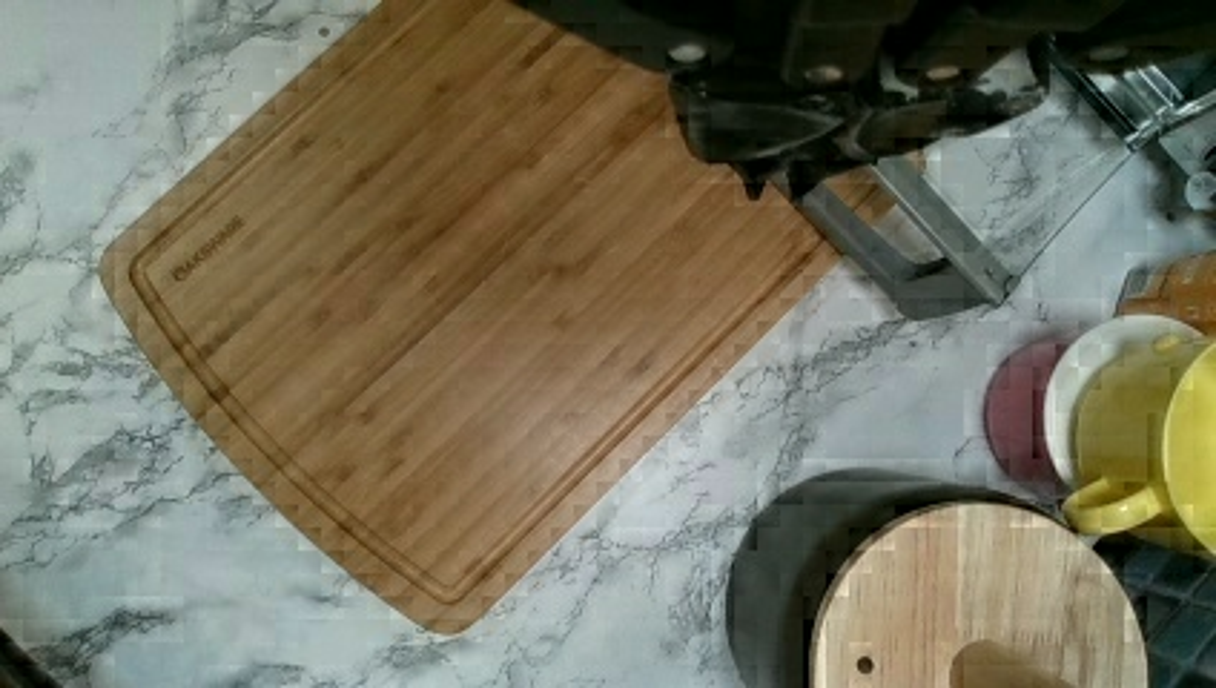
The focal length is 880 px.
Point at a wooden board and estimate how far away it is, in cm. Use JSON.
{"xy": [460, 302], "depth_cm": 50.5}
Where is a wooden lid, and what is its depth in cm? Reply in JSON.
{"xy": [973, 603], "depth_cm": 37.0}
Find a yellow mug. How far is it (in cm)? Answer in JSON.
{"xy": [1145, 442], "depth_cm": 38.2}
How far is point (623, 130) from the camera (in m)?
0.518
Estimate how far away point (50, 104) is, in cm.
50.7
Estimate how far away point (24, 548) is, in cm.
48.5
